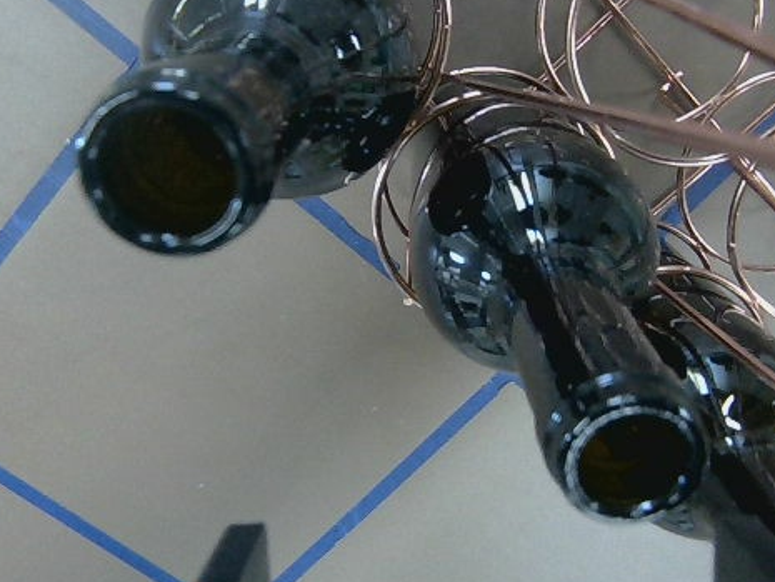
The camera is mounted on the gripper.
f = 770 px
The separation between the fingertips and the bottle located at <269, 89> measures 10.0 cm.
